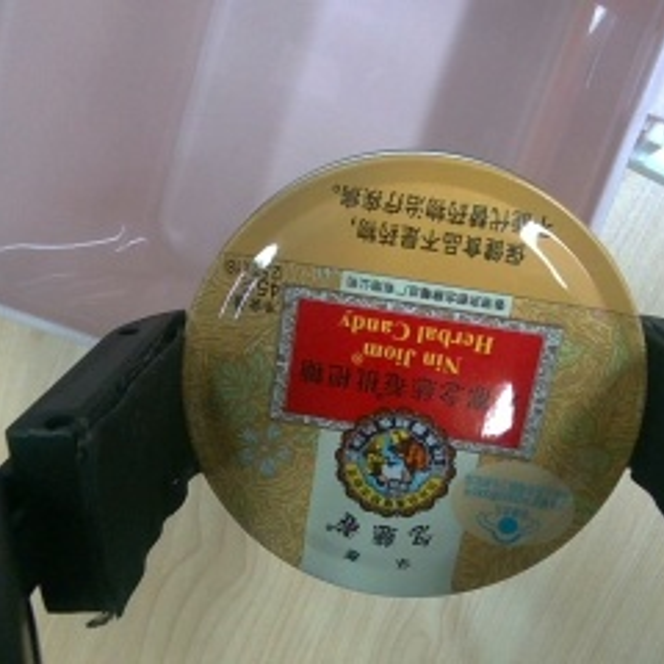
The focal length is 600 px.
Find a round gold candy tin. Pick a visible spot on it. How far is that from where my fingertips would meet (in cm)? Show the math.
Where the fingertips would meet: at (402, 372), depth ~ 11.4 cm
Round gold candy tin: at (413, 352), depth ~ 8.5 cm
Ahead = object depth - fingertip depth = 8.5 - 11.4 = -2.9 cm
Right of the fingertips ~ -0.1 cm
Down from the fingertips ~ -0.5 cm
Total distance = sqrt(ahead**2 + right**2 + down**2) = sqrt((-2.9)**2 + (-0.1)**2 + (-0.5)**2) = 2.9 cm
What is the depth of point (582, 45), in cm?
23.7
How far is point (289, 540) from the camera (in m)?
0.09
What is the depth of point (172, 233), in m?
0.27
